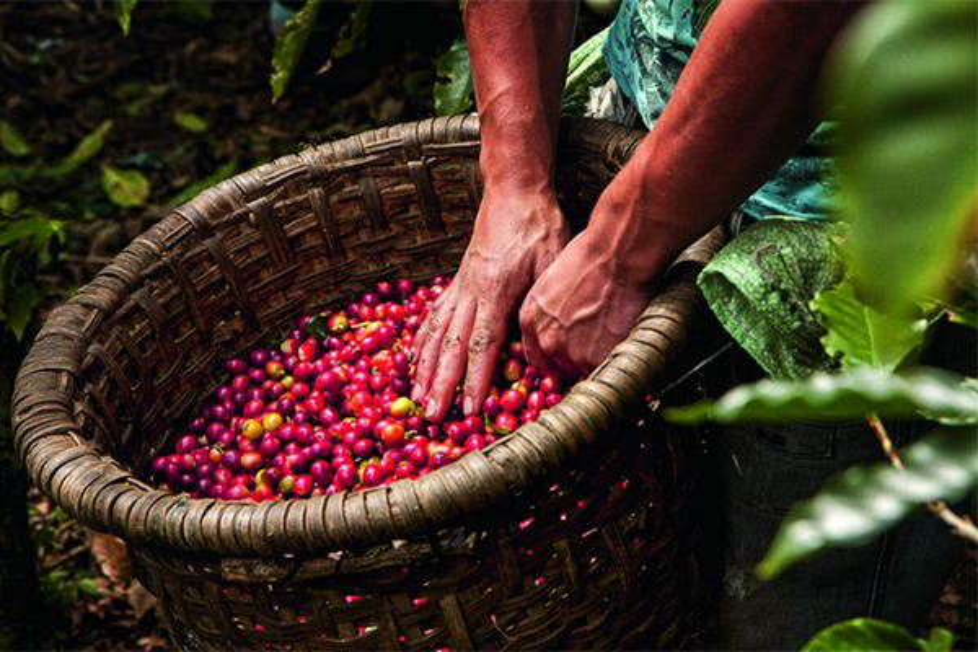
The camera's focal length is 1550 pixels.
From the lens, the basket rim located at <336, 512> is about 111.1 cm away.
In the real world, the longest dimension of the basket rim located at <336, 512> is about 49.0 cm.
